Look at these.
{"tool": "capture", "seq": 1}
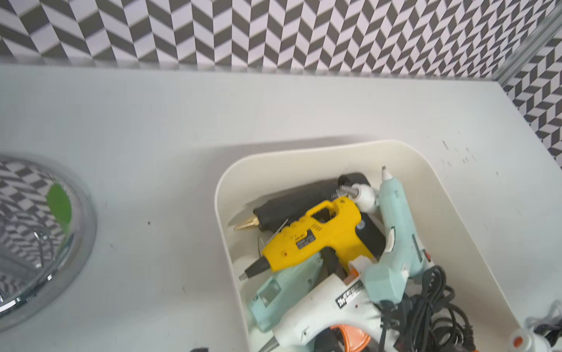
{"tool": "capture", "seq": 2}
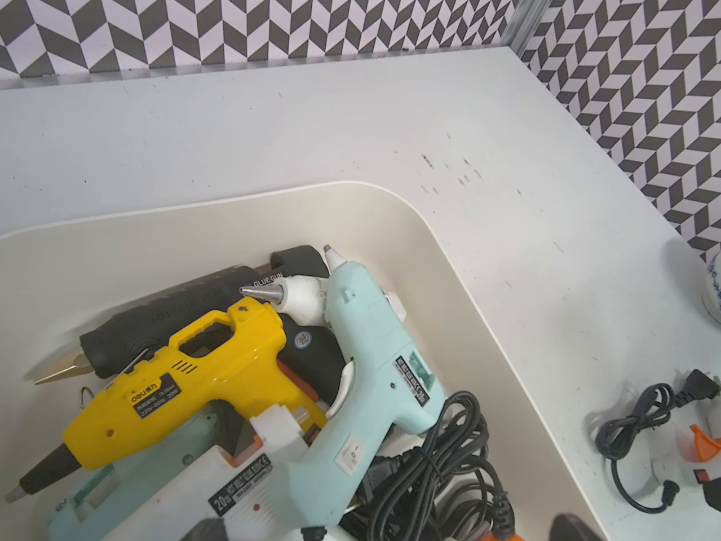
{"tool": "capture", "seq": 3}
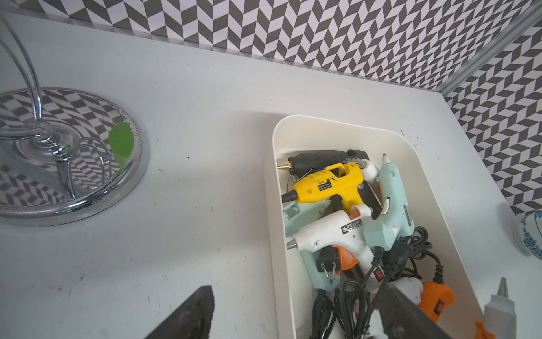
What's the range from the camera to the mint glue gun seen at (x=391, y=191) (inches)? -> 10.4 in.
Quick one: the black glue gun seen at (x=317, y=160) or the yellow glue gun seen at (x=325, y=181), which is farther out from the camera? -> The black glue gun.
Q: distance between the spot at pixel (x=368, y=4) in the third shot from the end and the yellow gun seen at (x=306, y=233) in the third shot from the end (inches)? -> 14.9 in.
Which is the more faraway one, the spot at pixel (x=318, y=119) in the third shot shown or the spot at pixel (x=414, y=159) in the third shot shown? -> The spot at pixel (x=414, y=159) in the third shot shown.
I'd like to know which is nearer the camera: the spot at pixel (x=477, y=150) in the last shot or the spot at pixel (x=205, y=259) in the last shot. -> The spot at pixel (x=205, y=259) in the last shot.
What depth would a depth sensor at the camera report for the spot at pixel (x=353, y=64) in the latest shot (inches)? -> 19.6 in.
